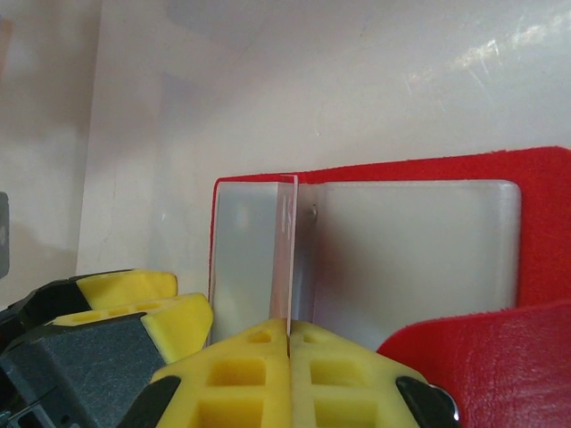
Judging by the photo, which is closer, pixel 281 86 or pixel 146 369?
pixel 146 369

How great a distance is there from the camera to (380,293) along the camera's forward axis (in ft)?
0.344

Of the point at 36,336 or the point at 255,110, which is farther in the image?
the point at 255,110

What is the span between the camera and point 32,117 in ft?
1.833

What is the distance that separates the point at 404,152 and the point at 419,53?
3.1 cm

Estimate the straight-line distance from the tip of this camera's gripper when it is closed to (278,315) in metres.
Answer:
0.040

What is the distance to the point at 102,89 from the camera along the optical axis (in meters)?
0.521

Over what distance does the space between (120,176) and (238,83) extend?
24.7cm

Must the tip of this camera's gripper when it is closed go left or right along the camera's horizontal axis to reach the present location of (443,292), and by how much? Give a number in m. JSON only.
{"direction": "right", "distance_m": 0.040}

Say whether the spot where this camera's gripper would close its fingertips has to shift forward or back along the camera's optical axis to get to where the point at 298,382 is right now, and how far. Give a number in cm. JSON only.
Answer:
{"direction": "back", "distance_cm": 3.1}

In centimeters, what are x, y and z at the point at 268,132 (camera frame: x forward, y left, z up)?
(16.7, 0.7, 3.9)

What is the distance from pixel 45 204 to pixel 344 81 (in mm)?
601

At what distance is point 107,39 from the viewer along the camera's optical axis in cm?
52.3

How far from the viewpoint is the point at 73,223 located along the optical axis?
0.592 meters

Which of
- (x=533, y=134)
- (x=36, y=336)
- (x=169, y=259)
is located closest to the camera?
(x=533, y=134)

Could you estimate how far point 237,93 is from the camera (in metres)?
0.193

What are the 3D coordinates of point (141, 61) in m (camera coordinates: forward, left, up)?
(0.359, 0.147, 0.157)

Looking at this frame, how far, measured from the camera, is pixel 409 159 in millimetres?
107

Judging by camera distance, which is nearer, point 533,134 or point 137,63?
point 533,134

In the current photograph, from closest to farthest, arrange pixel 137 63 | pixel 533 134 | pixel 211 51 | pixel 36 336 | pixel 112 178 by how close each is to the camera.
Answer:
pixel 533 134 → pixel 36 336 → pixel 211 51 → pixel 137 63 → pixel 112 178

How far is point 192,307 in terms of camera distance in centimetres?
15.4

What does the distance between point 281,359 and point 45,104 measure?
668mm

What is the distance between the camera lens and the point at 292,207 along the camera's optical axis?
131mm

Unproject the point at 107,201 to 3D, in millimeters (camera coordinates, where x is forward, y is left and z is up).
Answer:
(423, 214, 16)

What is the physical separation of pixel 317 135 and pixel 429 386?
101 mm

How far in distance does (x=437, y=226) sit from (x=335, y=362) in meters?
0.046

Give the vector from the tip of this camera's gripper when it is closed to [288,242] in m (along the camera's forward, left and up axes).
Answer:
(0.038, 0.000, 0.023)
